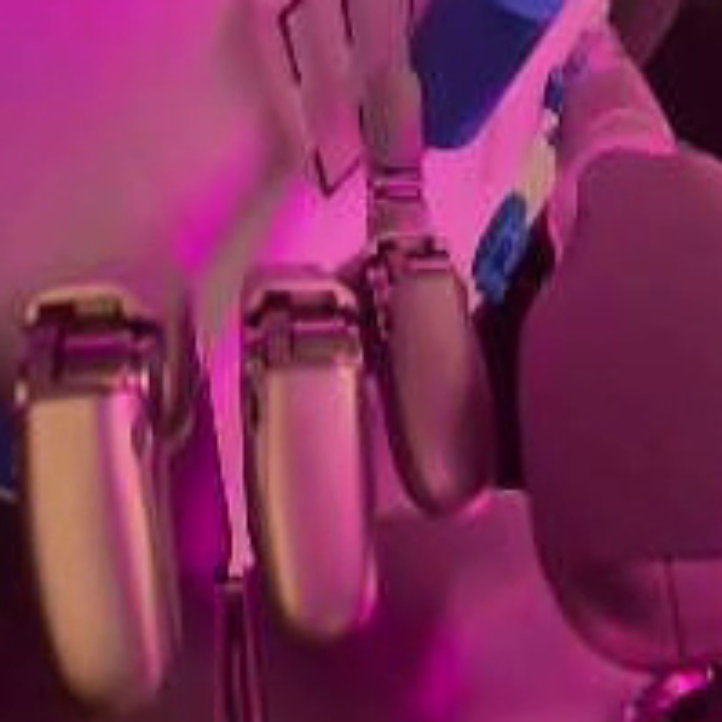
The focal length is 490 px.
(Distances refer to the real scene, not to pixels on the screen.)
The spot at [281, 103] lies at a distance from the spot at [150, 38] of about 4.1 centimetres.
The spot at [204, 295] lies at a distance from the spot at [302, 208] of about 3.9 centimetres.
The spot at [161, 88] lies at a distance from the spot at [183, 194] of about 2.5 centimetres.
The depth of the spot at [204, 295] is 14.6 centimetres.
The spot at [281, 103] is at a depth of 12.2 centimetres.
The spot at [302, 208] sits 15.9 centimetres from the camera.
From where the picture was taken, the spot at [121, 179] is about 10.4 centimetres away.
Ranking the spot at [150, 38] and the spot at [183, 194] by depth, the farther comes out as the spot at [183, 194].
